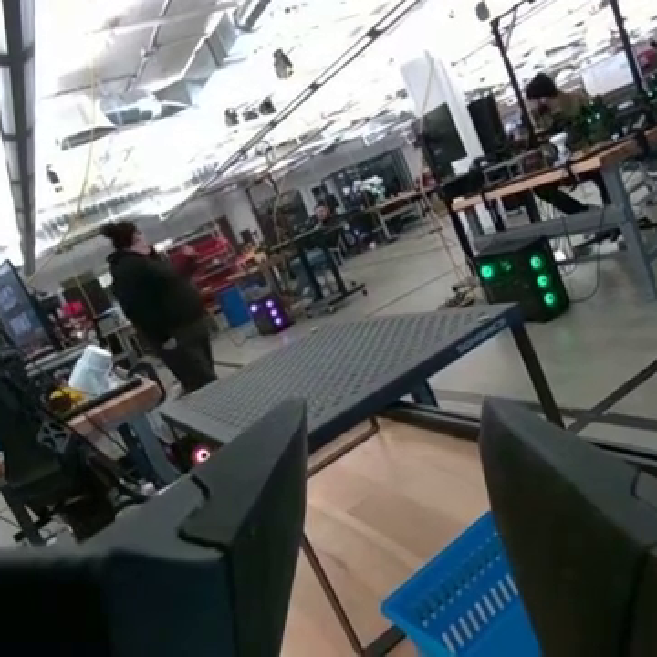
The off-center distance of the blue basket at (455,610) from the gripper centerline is 0.054 m to the right.
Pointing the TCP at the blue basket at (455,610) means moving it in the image down.
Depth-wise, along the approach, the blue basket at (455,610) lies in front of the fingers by 0.173 m.
